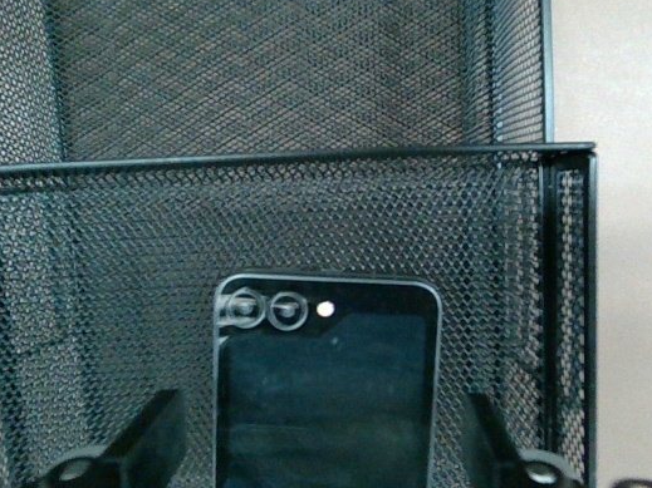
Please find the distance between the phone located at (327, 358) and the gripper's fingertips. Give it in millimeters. 19
